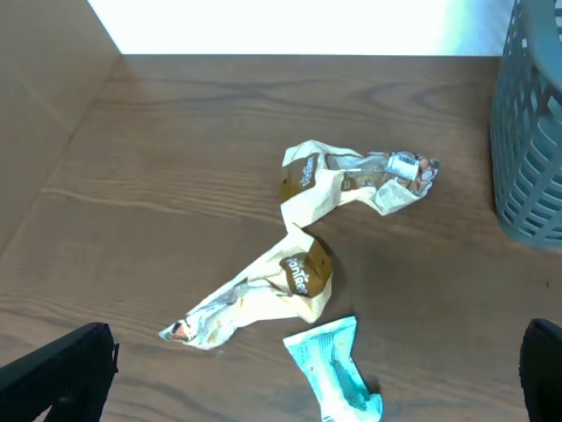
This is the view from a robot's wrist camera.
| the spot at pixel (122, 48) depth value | 31.8 in. |
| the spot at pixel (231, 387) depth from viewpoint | 17.5 in. |
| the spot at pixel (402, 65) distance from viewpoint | 25.1 in. |
